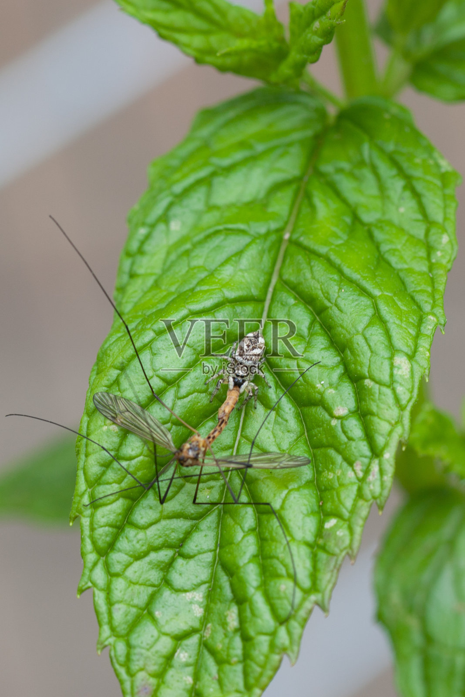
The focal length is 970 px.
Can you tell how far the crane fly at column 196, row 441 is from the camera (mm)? 103
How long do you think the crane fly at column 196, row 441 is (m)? 0.045
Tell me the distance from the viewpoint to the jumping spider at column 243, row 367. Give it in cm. 11.4
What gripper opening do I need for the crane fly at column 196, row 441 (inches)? 1.0
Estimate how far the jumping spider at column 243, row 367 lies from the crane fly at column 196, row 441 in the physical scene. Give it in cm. 1.4
